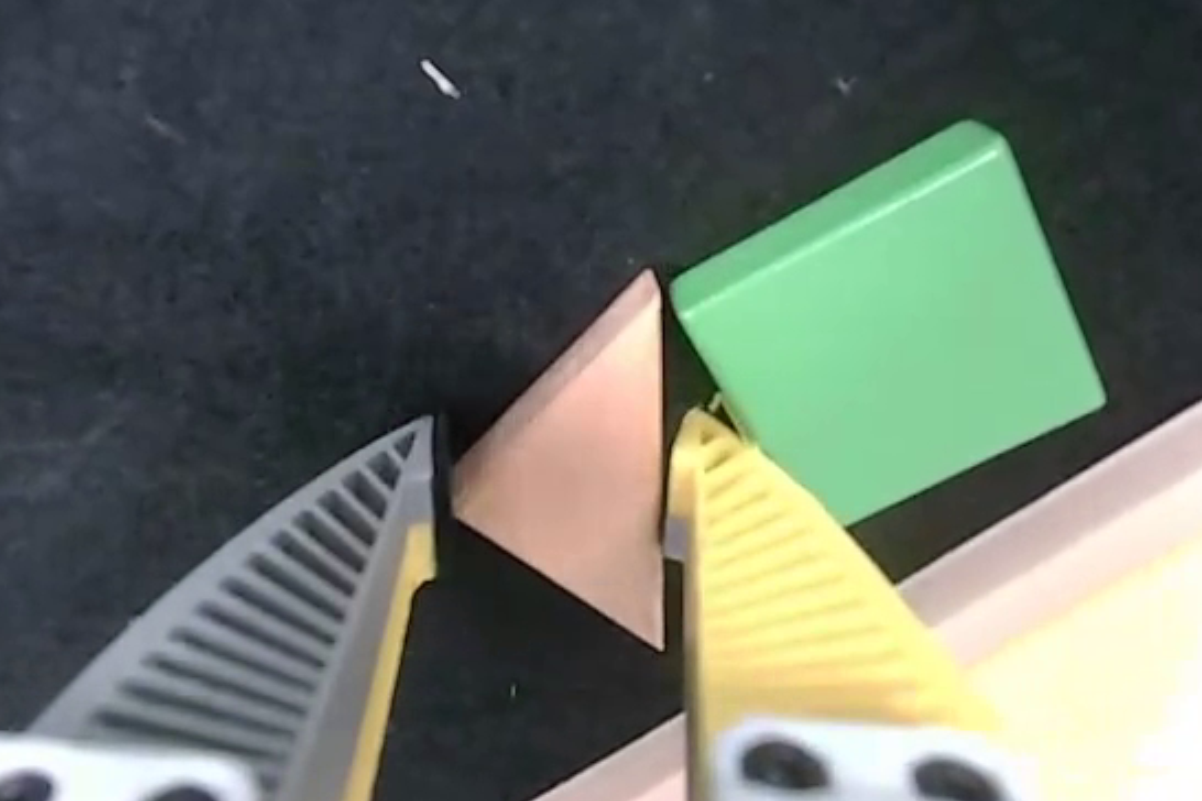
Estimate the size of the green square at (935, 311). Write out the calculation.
Physical size ≈ 3.6 cm
Edge pixels: (731, 414), (1052, 254)
Size in pixels = √((1052 - 731)² + (414 - 254)²) = 359 px
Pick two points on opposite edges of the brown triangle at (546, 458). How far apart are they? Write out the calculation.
Physical size ≈ 2.3 cm
Edge pixels: (461, 458), (661, 458)
Size in pixels = 661 - 461 = 200 px
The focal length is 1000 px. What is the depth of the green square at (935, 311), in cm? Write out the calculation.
Depth = focal length · physical size / size in pixels = 1000 · 3.6 / 359 = 10.0 cm
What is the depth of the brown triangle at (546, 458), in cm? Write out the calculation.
Depth = focal length · physical size / size in pixels = 1000 · 2.3 / 200 = 11.5 cm
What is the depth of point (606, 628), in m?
0.133
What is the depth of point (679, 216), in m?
0.108
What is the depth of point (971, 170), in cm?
9.9
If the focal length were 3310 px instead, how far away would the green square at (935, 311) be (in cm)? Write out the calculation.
Depth = focal length · physical size / size in pixels = 3310 · 3.6 / 359 = 33.2 cm
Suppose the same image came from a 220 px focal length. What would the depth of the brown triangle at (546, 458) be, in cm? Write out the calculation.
Depth = focal length · physical size / size in pixels = 220 · 2.3 / 200 = 2.5 cm
